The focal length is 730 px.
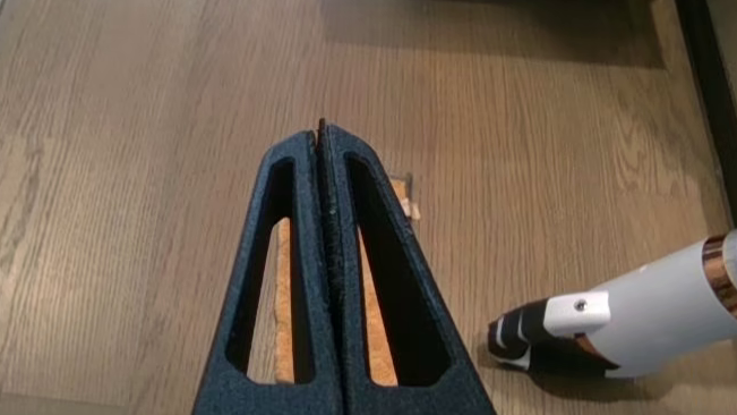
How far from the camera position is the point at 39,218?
0.76m

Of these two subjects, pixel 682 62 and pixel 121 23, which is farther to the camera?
pixel 682 62

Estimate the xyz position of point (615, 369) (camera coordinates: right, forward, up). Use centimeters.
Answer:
(21.3, 69.1, -14.1)

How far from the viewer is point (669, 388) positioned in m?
0.78

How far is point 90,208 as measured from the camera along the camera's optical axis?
0.77 m

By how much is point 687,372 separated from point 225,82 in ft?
1.95

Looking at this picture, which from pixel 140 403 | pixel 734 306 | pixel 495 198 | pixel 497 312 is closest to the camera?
pixel 734 306

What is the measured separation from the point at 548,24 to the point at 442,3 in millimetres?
142

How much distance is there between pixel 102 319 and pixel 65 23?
41.1cm

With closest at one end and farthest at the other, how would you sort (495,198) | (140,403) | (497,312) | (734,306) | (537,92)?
1. (734,306)
2. (140,403)
3. (497,312)
4. (495,198)
5. (537,92)

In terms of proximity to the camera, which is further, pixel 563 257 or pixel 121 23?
pixel 121 23

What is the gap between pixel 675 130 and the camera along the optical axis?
3.110 ft

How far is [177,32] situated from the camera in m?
0.91

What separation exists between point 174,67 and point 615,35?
0.58 m

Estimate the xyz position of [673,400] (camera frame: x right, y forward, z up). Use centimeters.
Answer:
(29.4, 77.8, -18.9)

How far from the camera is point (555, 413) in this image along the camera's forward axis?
2.460 ft

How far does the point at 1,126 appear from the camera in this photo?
0.80 meters

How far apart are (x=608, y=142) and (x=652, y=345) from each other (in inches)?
13.60

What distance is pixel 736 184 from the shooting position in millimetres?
887

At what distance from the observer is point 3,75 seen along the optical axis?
83.8 cm

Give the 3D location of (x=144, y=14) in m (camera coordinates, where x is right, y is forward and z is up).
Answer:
(-0.297, 0.912, 0.255)

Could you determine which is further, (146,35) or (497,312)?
(146,35)

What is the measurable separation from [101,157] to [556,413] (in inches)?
21.82
